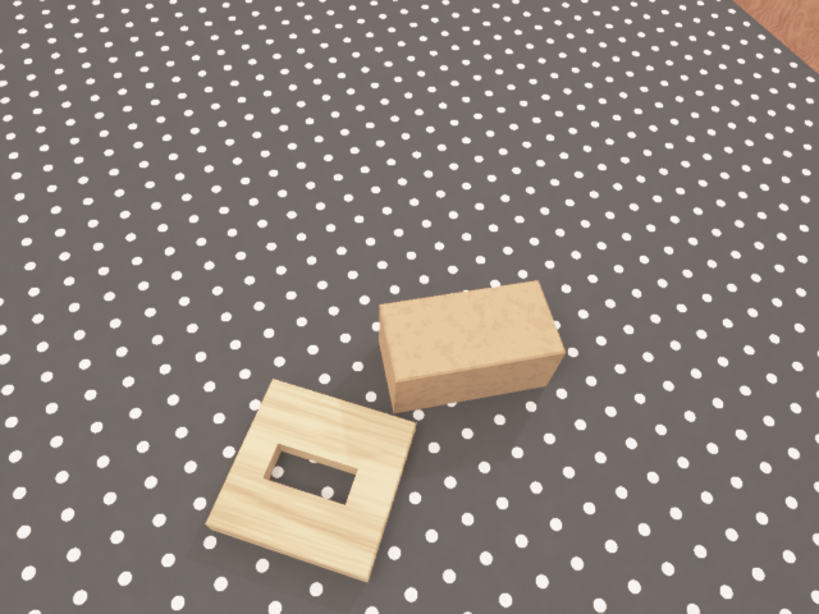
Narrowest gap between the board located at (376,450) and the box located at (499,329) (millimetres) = 4
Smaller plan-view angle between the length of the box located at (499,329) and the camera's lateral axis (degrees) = 12
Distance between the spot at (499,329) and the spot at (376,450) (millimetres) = 67
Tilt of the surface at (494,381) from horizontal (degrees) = 90
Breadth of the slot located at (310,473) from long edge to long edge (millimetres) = 14
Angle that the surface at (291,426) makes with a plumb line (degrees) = 90
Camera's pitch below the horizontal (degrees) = 59
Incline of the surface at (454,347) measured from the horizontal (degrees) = 0
